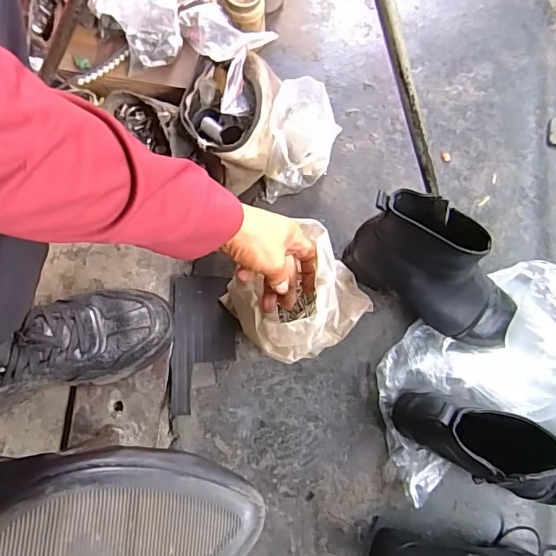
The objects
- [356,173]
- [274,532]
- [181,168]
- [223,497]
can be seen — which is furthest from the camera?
[356,173]

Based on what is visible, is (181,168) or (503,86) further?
(503,86)

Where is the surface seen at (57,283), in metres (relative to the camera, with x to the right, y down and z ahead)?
(-0.262, 0.007, 0.586)

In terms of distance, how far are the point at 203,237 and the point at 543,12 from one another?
60.7cm

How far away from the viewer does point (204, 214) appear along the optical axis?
0.400 metres

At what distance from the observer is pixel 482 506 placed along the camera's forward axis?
55.2cm

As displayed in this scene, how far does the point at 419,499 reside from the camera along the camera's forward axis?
532 millimetres

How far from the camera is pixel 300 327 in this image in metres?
0.486

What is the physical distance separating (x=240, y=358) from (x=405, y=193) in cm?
26.3

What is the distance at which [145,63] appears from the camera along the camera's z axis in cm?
55.3

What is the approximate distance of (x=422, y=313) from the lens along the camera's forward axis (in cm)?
56.6

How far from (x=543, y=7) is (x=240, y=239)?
22.95 inches

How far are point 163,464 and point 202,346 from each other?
0.368 m

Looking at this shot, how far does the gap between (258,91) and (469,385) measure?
397mm

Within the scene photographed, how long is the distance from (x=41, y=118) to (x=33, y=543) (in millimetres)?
193

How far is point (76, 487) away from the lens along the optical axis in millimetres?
191

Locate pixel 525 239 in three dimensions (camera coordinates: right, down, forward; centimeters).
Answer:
(31.2, -4.9, 61.5)

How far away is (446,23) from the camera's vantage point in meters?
0.670

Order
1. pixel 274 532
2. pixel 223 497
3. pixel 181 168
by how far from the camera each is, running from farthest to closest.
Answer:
pixel 274 532
pixel 181 168
pixel 223 497

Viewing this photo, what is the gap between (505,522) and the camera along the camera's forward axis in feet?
1.790

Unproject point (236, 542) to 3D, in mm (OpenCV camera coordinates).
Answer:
(-18, 112, 209)

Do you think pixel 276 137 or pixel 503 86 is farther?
pixel 503 86
